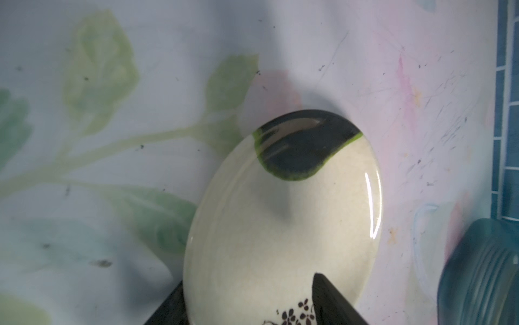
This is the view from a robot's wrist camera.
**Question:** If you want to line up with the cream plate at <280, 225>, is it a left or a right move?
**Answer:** right

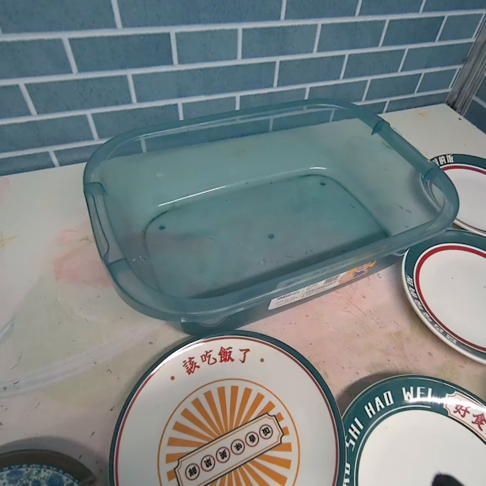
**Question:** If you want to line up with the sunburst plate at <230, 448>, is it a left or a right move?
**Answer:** left

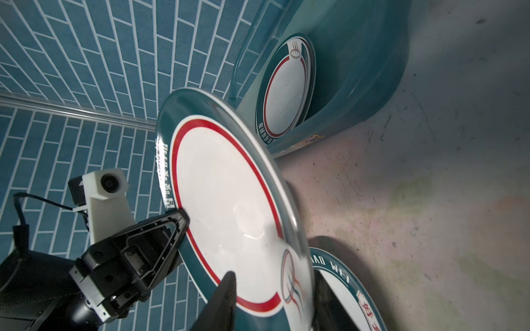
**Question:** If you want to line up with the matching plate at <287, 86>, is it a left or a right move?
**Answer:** right

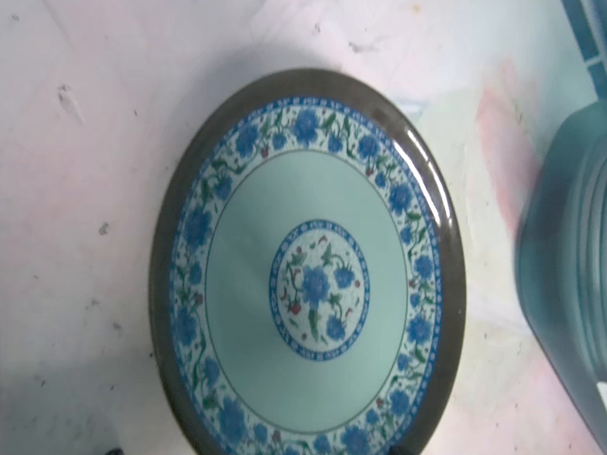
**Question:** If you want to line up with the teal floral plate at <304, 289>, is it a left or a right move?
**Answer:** right

